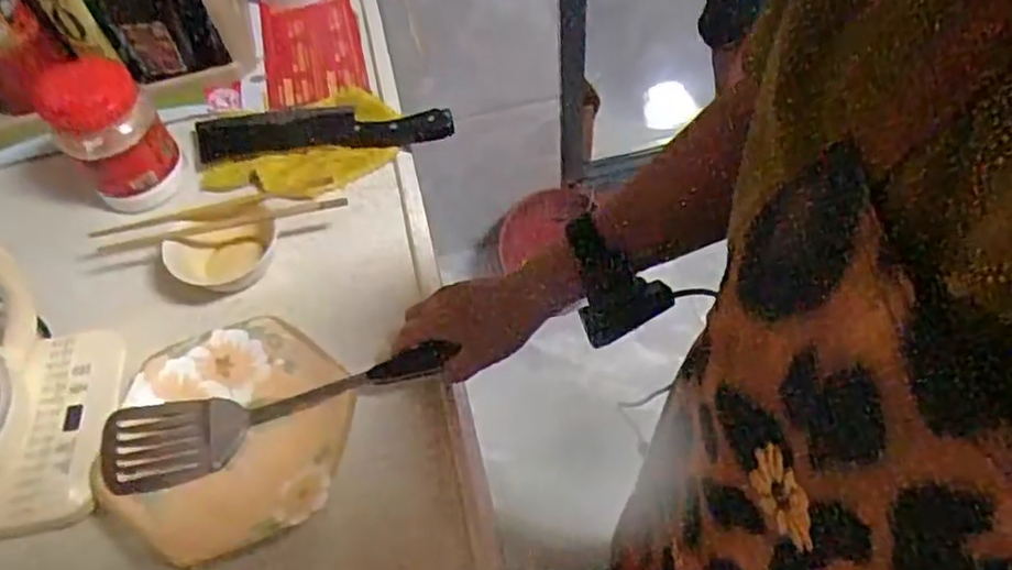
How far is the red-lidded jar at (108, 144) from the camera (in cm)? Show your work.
Edges: (57, 64), (162, 203)
True size ≈ 17.7 cm
Size in the image = √((162 − 57)² + (203 − 64)²) = 174 px
Focal length ≈ 710 px
Distance = focal length × true size / size in the image = 710 × 17.7 / 174 = 72.2 cm
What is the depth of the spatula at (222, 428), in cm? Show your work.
Edges: (100, 447), (442, 370)
True size ≈ 28.8 cm
Size in the image = √((442 − 100)² + (447 − 370)²) = 351 px
Distance = focal length × true size / size in the image = 710 × 28.8 / 351 = 58.3 cm
